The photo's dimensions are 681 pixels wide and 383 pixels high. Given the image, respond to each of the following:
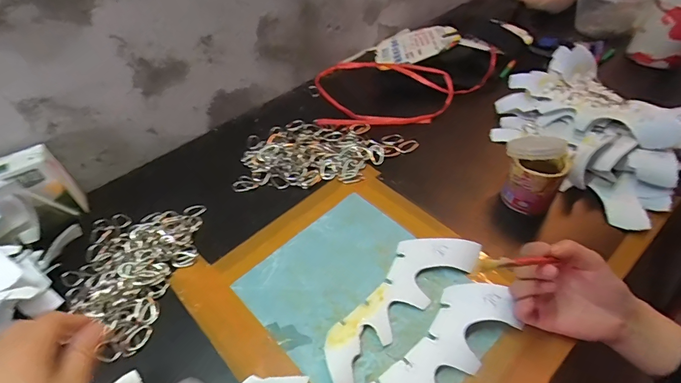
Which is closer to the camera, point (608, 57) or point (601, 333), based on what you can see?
point (601, 333)

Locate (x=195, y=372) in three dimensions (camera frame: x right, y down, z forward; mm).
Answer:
(-150, 188, 390)

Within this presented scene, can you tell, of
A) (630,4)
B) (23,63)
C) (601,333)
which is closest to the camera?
(601,333)

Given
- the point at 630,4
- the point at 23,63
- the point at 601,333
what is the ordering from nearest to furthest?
the point at 601,333, the point at 23,63, the point at 630,4

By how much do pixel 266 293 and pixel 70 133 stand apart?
1.201 ft

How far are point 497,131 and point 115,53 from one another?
57.4 centimetres

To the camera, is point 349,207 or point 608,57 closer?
point 349,207

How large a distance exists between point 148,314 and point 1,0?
38.6 centimetres

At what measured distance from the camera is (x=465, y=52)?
0.746 m

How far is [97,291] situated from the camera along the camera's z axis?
457 mm

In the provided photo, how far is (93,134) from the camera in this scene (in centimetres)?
55.3

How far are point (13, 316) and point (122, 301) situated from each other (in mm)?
119

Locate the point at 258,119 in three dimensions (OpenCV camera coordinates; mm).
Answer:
(-152, -134, 699)

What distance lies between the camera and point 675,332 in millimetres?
357

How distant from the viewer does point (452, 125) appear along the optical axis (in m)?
0.635

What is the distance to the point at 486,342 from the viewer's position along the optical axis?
386mm

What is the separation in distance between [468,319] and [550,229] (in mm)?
220

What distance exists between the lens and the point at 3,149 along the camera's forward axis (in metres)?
0.493

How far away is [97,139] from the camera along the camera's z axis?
0.562 meters

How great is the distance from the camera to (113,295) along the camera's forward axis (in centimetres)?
44.0

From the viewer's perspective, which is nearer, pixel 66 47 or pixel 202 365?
pixel 202 365

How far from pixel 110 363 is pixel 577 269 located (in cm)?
49.1

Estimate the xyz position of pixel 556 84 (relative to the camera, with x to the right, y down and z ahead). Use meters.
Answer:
(0.352, -0.174, 0.614)
